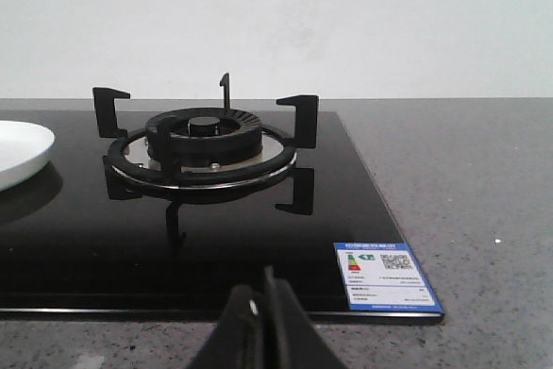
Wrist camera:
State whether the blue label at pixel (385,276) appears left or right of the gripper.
Right

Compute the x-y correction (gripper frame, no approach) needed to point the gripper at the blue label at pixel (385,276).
Right by 7.2 centimeters; down by 6.7 centimeters

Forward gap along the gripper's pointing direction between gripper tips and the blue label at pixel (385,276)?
About 13.5 centimeters

